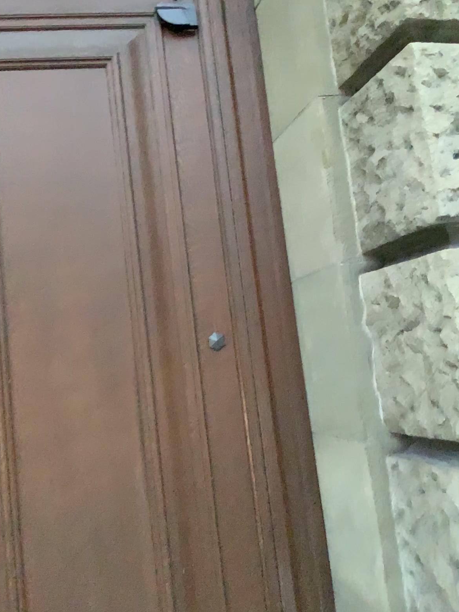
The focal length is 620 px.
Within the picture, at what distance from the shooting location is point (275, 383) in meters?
2.10

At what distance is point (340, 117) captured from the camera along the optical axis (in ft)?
5.92

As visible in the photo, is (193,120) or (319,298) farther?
(193,120)

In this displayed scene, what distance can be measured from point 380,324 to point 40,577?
1275 millimetres

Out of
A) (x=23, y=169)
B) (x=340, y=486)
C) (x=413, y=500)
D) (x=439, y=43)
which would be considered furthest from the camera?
(x=23, y=169)

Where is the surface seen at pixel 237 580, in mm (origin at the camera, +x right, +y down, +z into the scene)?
(24, 875, 2044)

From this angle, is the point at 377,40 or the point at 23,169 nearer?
the point at 377,40

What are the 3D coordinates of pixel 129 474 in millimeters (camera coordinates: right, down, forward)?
(-322, 538, 2018)

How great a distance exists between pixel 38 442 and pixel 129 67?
1311 mm

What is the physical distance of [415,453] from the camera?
1670 mm

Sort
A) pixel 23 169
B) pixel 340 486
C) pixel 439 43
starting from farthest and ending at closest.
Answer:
1. pixel 23 169
2. pixel 340 486
3. pixel 439 43

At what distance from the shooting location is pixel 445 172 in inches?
57.9

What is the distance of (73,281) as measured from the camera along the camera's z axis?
80.7 inches

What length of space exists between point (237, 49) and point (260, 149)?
0.38 m

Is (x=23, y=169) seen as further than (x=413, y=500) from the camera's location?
Yes

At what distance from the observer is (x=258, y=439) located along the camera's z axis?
2092 mm

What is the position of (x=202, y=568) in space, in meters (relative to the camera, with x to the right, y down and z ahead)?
(-0.09, 0.83, 2.03)

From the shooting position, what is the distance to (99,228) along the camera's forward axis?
2.09 meters

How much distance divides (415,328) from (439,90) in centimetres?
58

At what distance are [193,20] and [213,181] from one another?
0.60 metres

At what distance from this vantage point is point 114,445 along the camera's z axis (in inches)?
79.5

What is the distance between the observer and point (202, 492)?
2059mm

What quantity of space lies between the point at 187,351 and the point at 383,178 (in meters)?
0.87
